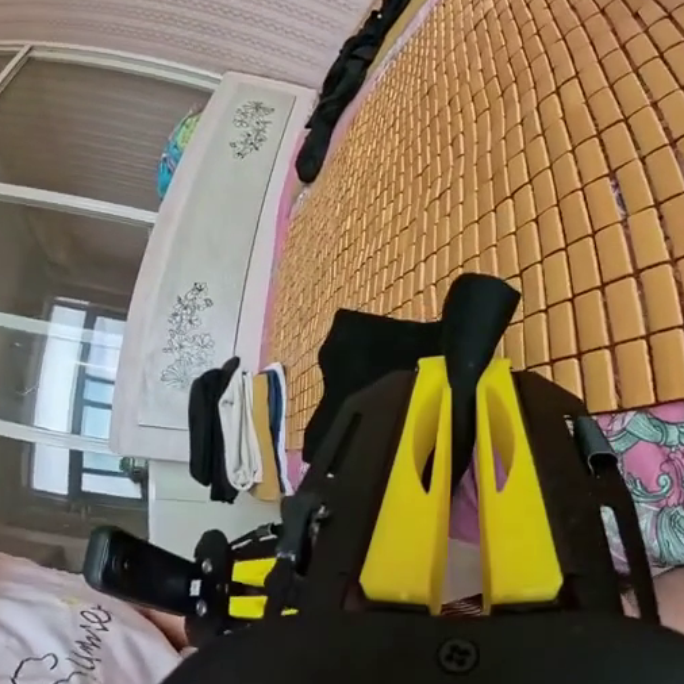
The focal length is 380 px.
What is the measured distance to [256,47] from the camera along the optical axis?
1.686 meters

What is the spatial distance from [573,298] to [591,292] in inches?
0.65

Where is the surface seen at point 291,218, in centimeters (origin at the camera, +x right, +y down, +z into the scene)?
(-20.9, -46.6, 143.9)

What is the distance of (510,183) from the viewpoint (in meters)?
0.315

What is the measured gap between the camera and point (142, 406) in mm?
1372

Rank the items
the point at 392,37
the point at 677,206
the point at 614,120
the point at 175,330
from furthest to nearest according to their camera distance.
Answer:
the point at 175,330 → the point at 392,37 → the point at 614,120 → the point at 677,206

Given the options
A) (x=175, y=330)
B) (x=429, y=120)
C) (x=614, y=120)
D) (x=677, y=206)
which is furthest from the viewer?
(x=175, y=330)

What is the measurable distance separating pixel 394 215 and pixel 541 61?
0.305 metres

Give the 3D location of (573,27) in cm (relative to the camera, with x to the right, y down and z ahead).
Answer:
(20.2, -32.8, 25.5)

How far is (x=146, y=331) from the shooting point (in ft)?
4.698

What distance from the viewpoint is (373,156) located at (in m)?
0.694

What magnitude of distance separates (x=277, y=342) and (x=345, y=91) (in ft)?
2.612

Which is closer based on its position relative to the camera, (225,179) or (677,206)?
(677,206)

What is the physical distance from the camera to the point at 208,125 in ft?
5.534

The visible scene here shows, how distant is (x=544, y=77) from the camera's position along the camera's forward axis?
0.285 meters

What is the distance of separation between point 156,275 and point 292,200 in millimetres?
619

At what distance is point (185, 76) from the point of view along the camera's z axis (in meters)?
1.779

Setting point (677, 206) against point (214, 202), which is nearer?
point (677, 206)

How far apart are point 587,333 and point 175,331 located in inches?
58.67

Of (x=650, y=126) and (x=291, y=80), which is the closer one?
(x=650, y=126)

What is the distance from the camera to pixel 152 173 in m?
1.927

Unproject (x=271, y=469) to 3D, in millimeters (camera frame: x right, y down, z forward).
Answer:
(-186, 308, 921)

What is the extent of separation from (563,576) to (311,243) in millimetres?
1021
